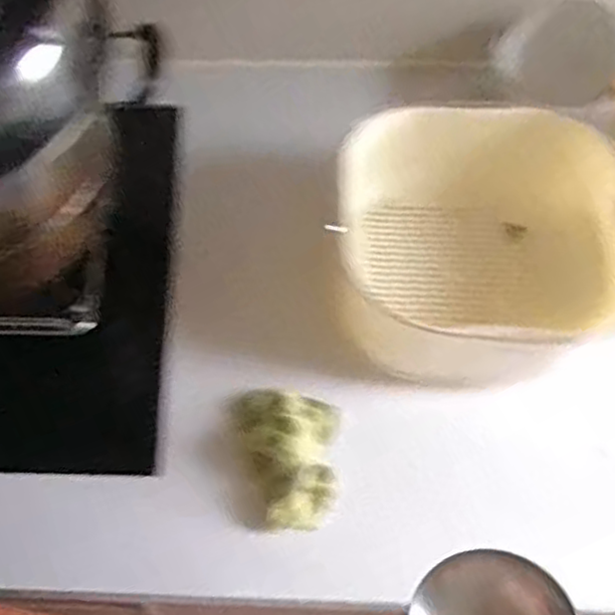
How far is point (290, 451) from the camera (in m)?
0.625
